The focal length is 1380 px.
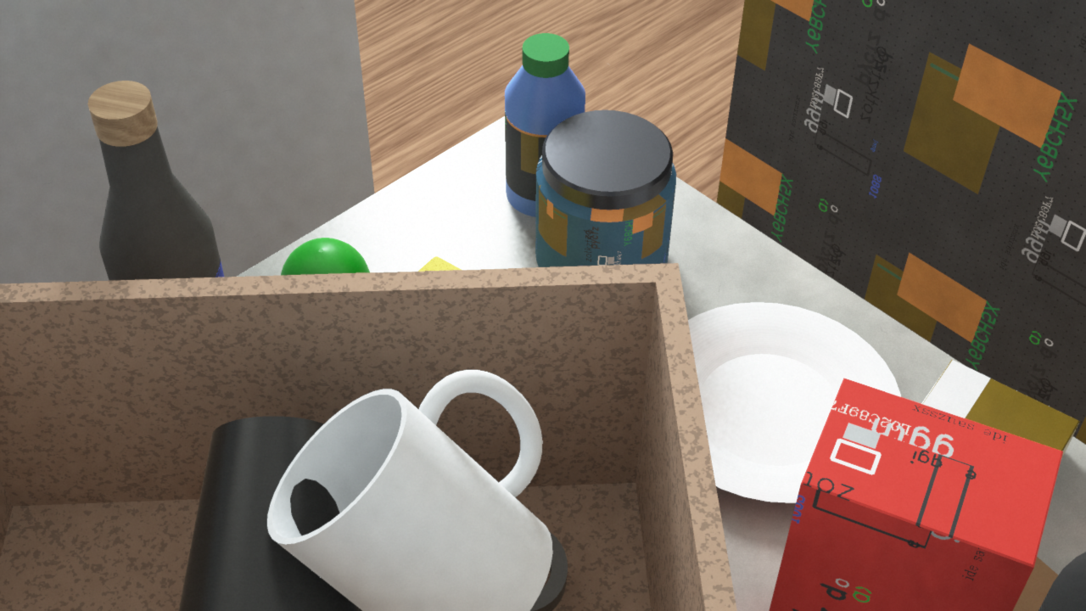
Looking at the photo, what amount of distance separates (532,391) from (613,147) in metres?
0.20

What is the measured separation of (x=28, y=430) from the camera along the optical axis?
73.7 cm

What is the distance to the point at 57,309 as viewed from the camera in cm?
67.0

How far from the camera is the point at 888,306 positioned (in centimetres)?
127.8

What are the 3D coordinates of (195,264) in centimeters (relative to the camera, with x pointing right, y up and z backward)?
(-18.4, 2.2, -73.2)

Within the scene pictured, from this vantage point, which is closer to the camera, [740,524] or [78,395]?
[78,395]

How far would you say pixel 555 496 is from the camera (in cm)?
79.3

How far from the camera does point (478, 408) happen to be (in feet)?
2.44

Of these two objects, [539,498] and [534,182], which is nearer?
[539,498]

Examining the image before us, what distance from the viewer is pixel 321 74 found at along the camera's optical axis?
1239 millimetres

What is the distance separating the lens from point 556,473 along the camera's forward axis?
2.593 feet

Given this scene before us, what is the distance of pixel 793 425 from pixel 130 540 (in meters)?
0.39

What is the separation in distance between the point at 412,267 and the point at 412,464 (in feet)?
1.20

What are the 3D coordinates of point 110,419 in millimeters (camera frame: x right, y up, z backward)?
(-229, -60, -733)

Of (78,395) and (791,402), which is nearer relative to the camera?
(78,395)

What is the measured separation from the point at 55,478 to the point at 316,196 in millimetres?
593

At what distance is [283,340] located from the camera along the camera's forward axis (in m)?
0.69
